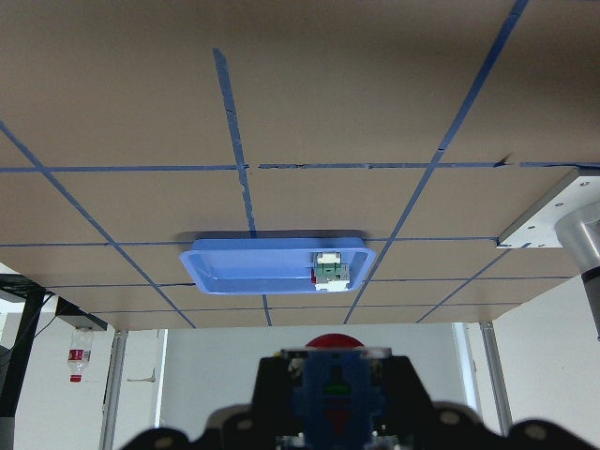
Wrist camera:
Q1. What distance separates point (160, 146) from the camera?
[A] 40.8 inches
[B] 19.1 inches
A1. B

Q2. So how far away from us is point (173, 398) in this picture?
[A] 112.6 inches
[B] 77.0 inches
A2. B

Q3. Compared with point (7, 356), is point (570, 240) closer to the camera?
[A] Yes
[B] No
A3. A

Q4. Where along the depth axis is point (360, 70), counting from the camera?
[A] 46.2 inches
[B] 8.9 inches
[C] 26.7 inches
[D] 15.4 inches
A4. D

Q5. Depth to point (129, 268), please.
[A] 3.5 inches
[B] 15.9 inches
[C] 33.6 inches
[D] 7.5 inches
A5. C

Q6. How far off is point (513, 233) from whoever took this picture?
[A] 90.7 inches
[B] 50.9 inches
[C] 28.6 inches
[D] 161.7 inches
A6. C

